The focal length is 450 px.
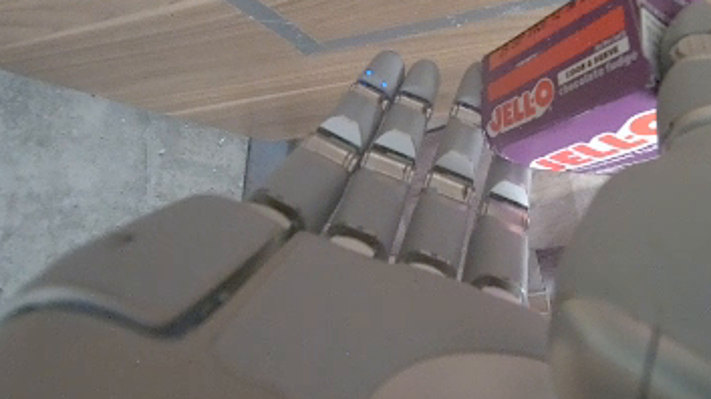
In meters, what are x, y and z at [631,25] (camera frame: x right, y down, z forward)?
(0.066, -0.039, 0.094)

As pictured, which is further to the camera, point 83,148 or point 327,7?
point 83,148

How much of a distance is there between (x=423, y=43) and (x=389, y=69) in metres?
0.218

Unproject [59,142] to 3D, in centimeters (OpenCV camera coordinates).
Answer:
(-24.3, -4.8, 44.6)

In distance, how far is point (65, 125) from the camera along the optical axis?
45.2cm

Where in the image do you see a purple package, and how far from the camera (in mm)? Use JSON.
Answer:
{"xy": [579, 77], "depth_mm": 107}

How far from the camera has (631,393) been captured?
0.043 metres

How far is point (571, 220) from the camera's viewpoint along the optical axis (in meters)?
0.495

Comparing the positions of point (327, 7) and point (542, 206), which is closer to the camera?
point (327, 7)

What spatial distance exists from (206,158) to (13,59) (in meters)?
0.230

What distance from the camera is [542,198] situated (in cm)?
51.5

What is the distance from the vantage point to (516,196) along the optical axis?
0.133 metres

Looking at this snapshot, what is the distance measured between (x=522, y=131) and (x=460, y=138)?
2.2 centimetres

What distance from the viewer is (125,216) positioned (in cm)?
49.8

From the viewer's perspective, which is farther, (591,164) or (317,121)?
(317,121)

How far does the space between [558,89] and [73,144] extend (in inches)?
17.85

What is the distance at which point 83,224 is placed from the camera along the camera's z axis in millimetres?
463

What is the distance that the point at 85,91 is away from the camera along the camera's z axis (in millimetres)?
454
